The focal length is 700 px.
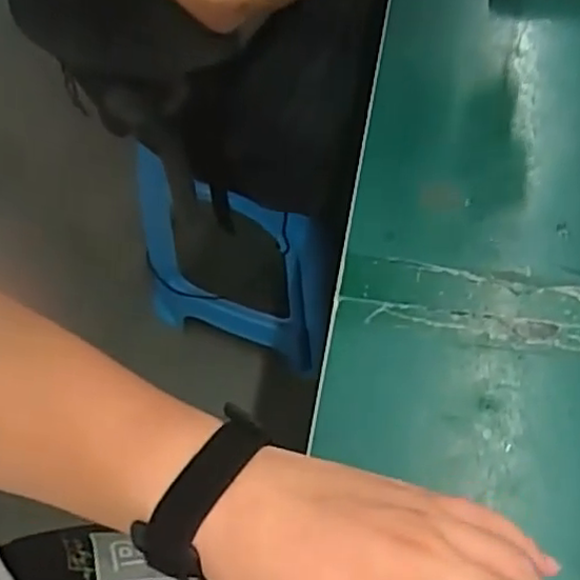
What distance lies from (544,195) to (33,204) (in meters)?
1.390

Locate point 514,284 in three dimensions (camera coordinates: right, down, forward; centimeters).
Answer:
(15.2, -0.3, 45.9)

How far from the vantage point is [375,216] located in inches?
19.59

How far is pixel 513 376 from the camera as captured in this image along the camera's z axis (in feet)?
1.385

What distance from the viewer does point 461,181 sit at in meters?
0.509

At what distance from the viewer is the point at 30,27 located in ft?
2.541

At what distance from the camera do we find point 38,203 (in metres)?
1.671

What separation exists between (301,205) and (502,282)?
1.244ft

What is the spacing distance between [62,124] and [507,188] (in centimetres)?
137.7

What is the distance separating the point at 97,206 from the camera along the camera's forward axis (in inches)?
67.04

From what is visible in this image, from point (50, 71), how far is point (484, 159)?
4.509ft

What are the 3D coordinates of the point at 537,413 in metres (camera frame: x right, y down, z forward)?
(0.152, 0.075, 0.406)

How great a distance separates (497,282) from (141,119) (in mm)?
479

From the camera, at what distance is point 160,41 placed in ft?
2.063

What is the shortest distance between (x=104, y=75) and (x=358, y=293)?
1.403ft

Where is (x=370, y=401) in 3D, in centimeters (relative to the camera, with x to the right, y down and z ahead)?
(5.1, 7.0, 42.7)

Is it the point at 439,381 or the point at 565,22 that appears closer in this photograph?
the point at 439,381

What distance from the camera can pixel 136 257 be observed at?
172.0 centimetres

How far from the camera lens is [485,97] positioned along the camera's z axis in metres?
0.554
